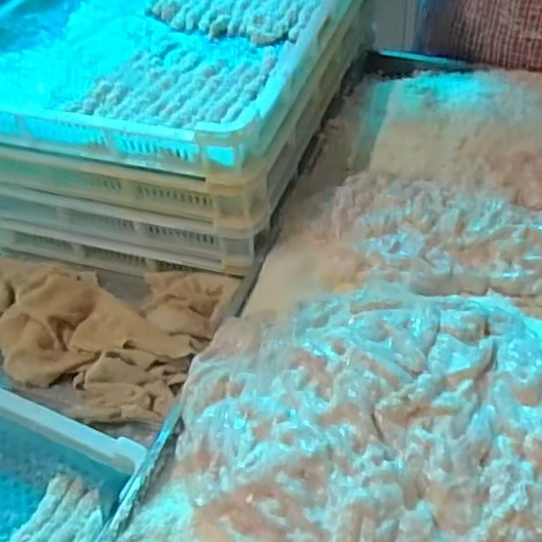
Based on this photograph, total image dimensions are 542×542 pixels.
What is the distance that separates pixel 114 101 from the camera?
73.8 cm

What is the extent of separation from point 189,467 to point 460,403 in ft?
0.745

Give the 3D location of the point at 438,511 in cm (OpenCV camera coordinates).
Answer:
(12.0, 17.2, 45.9)

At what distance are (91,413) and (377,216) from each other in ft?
1.163

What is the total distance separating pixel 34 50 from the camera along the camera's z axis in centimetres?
83.1

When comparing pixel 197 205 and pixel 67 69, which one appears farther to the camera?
pixel 67 69

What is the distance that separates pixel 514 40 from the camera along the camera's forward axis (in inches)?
36.77

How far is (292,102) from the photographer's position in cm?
74.4

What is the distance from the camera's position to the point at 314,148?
2.774ft

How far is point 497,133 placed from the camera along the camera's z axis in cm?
80.7

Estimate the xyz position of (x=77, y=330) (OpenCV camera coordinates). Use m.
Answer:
(-0.211, 0.065, 0.743)

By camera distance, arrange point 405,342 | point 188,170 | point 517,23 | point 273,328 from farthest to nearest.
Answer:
point 517,23
point 188,170
point 273,328
point 405,342

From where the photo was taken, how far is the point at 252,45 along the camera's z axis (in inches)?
32.57

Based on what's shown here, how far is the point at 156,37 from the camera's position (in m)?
0.859

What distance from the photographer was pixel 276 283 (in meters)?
0.699

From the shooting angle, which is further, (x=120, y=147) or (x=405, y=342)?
(x=120, y=147)

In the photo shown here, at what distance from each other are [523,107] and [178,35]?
0.455m

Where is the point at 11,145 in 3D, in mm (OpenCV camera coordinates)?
(-275, -133, 737)

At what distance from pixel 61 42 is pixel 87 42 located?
0.031 meters

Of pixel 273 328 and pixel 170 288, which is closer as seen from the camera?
pixel 273 328

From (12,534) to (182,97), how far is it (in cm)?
46.1

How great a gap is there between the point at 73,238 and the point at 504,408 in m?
0.550

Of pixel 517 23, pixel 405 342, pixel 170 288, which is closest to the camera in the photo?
pixel 405 342
